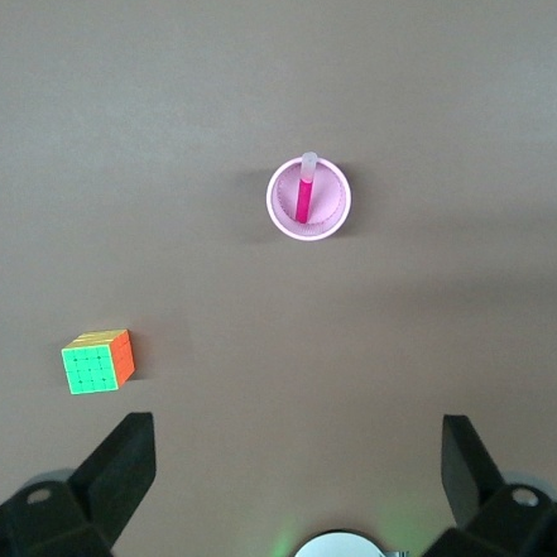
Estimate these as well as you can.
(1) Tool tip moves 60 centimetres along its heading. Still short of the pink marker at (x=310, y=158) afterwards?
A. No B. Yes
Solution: A. No
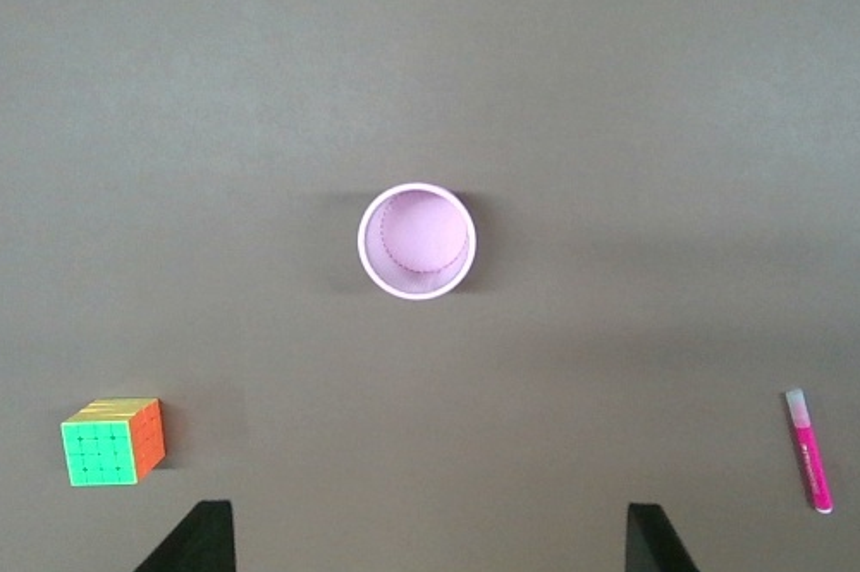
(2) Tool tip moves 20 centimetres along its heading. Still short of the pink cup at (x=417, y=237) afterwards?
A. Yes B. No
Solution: A. Yes
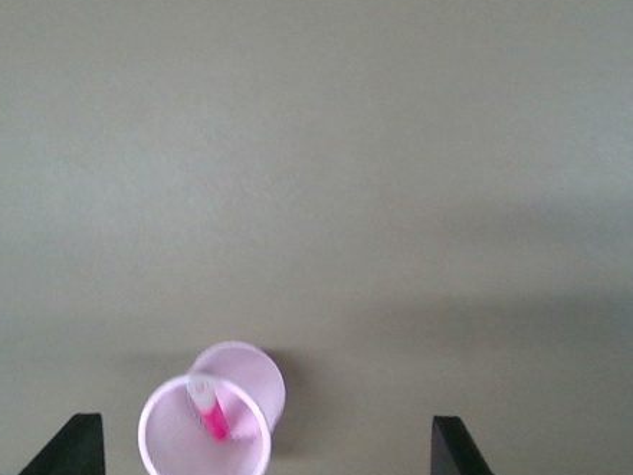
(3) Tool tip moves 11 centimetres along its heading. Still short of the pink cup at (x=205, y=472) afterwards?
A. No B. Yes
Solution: B. Yes
